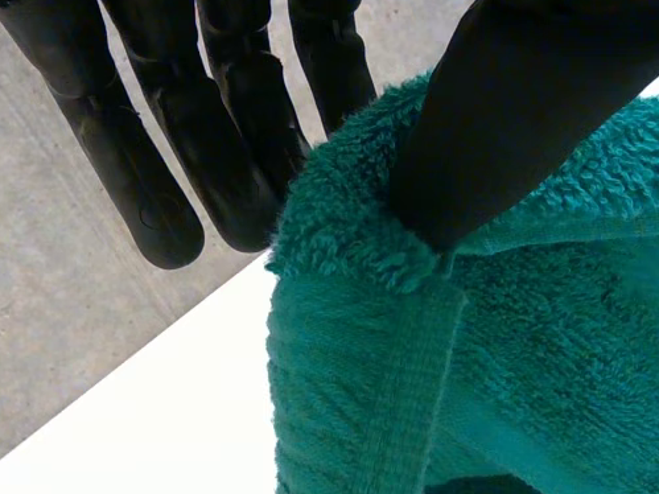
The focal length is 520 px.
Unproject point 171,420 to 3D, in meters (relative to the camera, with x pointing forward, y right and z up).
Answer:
(0.465, -0.145, -0.159)

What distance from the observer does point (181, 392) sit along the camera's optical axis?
0.503 metres

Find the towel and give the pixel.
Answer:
[543, 398]

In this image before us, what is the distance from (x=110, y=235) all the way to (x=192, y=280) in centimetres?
12.9

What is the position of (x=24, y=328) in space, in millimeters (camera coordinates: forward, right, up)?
(605, -369, -98)

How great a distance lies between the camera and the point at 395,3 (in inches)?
37.60

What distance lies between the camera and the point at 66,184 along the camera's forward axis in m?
0.634

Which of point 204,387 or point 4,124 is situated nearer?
point 204,387

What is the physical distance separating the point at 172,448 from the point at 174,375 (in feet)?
0.439

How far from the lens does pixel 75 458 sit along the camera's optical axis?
0.492 meters

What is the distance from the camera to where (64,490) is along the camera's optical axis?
17.68 inches

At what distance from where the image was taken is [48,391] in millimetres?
620

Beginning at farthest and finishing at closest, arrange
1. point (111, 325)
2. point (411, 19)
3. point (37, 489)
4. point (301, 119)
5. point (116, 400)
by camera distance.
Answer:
point (411, 19)
point (301, 119)
point (111, 325)
point (116, 400)
point (37, 489)

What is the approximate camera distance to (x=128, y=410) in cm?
52.8

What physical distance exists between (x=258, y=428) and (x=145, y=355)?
1.037ft

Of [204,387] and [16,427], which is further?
[16,427]

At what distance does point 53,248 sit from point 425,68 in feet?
2.406

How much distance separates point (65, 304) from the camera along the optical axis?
0.632 metres
